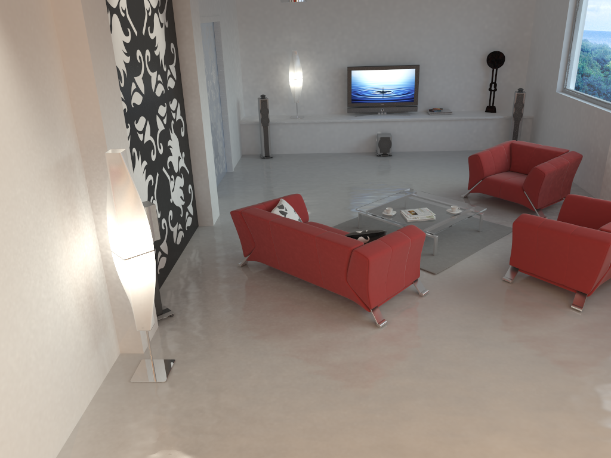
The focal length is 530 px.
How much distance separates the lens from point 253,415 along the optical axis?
145 inches

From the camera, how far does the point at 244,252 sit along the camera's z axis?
568 centimetres

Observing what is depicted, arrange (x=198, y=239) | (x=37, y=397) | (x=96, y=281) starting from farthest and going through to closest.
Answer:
1. (x=198, y=239)
2. (x=96, y=281)
3. (x=37, y=397)

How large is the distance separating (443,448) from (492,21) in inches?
343

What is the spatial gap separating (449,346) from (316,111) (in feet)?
23.4

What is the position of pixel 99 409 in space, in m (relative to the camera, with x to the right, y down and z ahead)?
(-1.48, 1.30, 3.80)

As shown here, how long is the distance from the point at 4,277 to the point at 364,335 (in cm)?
280

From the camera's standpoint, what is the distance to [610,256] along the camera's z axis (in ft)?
15.3

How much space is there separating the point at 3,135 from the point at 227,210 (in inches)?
183

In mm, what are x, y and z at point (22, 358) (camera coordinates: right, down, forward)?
(-1627, 748, 3048)

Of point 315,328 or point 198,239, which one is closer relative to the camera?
point 315,328

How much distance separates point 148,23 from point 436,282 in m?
3.85

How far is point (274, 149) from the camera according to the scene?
33.9ft

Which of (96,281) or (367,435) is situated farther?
(96,281)

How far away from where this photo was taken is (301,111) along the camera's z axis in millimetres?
10633

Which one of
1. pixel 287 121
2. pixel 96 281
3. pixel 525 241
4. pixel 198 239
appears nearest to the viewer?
pixel 96 281

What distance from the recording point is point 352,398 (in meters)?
3.83

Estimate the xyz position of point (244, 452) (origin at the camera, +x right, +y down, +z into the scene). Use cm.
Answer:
(-39, 143, 339)

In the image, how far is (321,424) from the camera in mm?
3590

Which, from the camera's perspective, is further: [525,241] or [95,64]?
[525,241]

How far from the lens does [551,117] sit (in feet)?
29.5

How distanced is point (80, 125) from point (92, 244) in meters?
0.87

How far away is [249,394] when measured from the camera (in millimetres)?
3898
